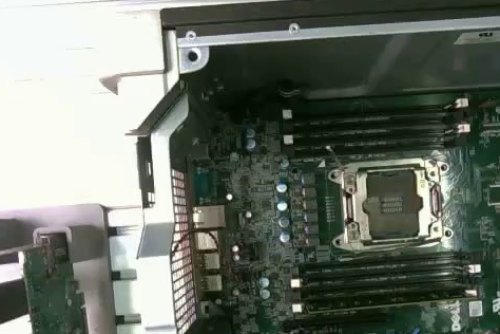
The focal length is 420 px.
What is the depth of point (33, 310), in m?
0.286
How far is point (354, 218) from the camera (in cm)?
34.8
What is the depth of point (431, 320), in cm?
35.6
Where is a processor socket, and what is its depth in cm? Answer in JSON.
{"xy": [392, 203], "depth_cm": 35.0}
